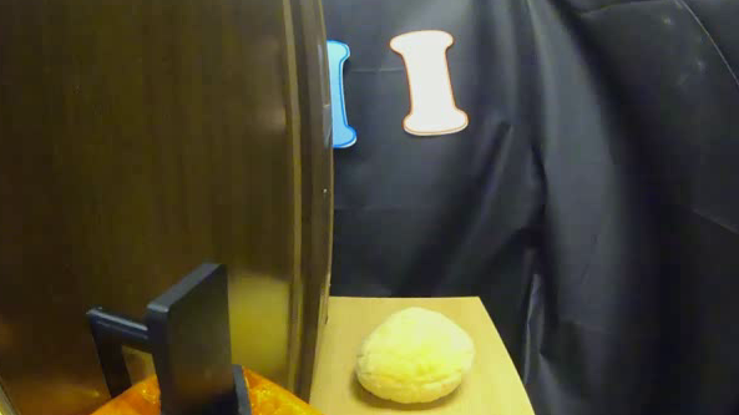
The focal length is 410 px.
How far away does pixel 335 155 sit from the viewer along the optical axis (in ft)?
3.37

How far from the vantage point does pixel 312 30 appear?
28.0cm

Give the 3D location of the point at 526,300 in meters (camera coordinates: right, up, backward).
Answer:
(0.445, -0.267, -0.999)

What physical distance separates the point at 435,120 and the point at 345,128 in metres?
0.24

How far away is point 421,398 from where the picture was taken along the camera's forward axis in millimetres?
523

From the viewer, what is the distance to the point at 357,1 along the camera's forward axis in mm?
940

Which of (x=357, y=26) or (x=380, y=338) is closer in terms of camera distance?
(x=380, y=338)

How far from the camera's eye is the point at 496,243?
108.0 cm

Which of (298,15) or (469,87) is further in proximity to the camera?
(469,87)

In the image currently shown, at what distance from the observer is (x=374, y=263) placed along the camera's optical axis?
109.6 centimetres

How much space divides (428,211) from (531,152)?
1.101 feet

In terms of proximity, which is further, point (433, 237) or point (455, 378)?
point (433, 237)

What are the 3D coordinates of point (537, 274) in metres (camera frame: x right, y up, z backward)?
(0.456, -0.186, -0.971)

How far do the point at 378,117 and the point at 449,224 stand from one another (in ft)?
1.22

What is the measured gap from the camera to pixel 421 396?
523 millimetres

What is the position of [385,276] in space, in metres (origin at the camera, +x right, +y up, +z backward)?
(0.052, -0.211, -1.105)

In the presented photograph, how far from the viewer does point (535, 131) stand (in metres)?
0.96

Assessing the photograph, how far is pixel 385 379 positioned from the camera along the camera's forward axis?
528 mm

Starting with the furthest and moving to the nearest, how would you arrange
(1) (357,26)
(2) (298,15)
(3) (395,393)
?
(1) (357,26)
(3) (395,393)
(2) (298,15)

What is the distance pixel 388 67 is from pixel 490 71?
29.7 cm

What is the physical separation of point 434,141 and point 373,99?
0.658ft

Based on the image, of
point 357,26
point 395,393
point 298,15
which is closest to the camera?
point 298,15

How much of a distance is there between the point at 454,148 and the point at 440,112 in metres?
0.11
